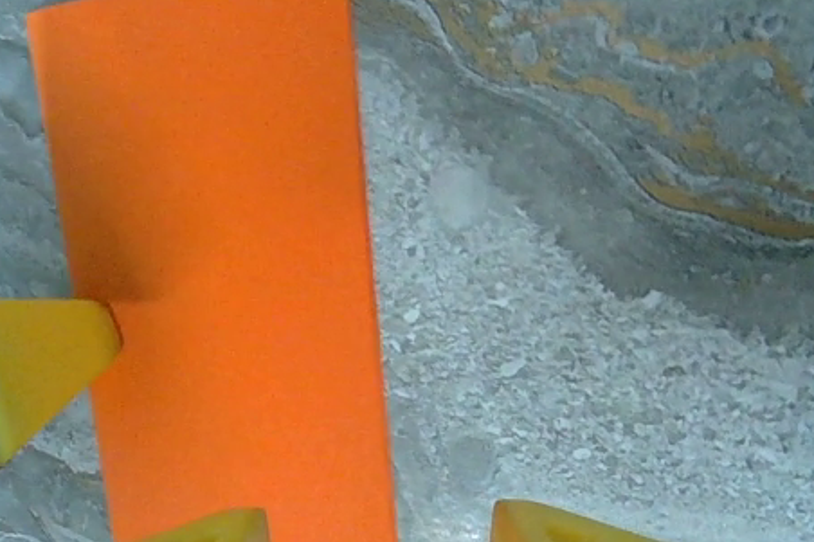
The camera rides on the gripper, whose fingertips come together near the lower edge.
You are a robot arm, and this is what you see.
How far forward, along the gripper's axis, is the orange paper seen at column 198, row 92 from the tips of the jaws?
0.093m.
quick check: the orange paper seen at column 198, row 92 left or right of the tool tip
Easy: left.
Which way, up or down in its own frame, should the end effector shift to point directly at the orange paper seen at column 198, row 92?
Shift up.
